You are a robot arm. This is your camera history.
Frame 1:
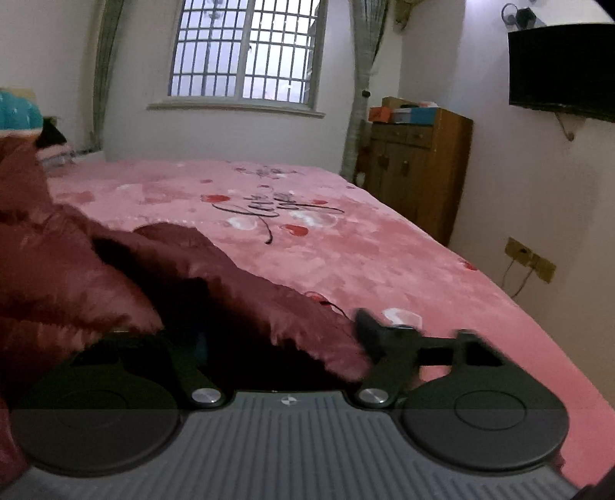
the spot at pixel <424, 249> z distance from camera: 48 centimetres
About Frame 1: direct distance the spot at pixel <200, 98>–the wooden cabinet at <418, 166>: 210 centimetres
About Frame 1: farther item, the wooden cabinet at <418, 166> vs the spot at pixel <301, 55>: the spot at pixel <301, 55>
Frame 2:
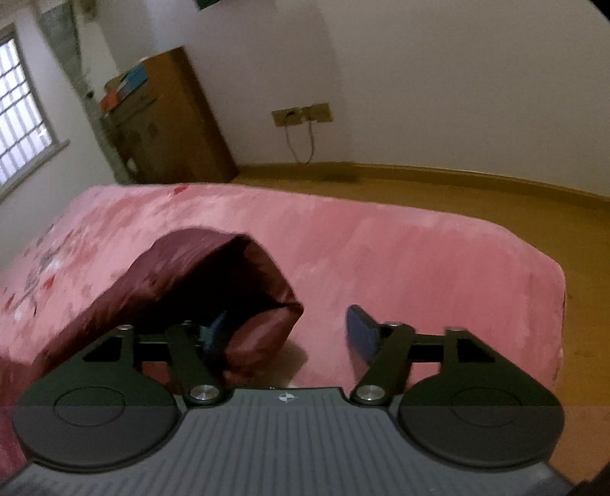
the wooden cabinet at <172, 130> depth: 163 centimetres
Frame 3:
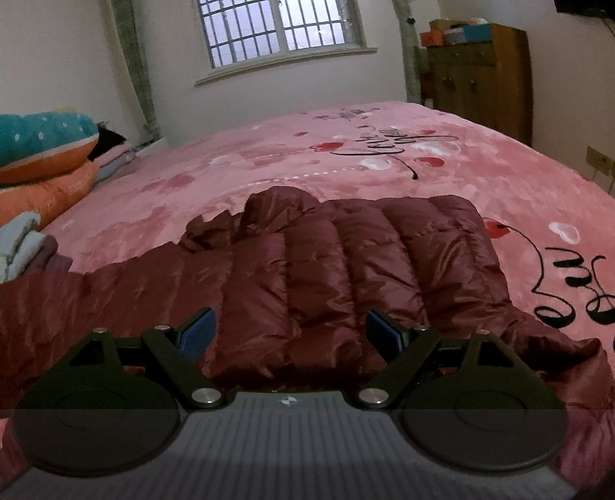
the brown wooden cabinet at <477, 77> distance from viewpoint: 119 centimetres
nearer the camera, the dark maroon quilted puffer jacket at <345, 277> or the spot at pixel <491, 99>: the dark maroon quilted puffer jacket at <345, 277>
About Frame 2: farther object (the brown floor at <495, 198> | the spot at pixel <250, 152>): the spot at pixel <250, 152>
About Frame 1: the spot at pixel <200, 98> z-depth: 238 centimetres
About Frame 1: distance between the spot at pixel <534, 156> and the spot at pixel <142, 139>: 309 centimetres
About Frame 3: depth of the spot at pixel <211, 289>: 22 centimetres
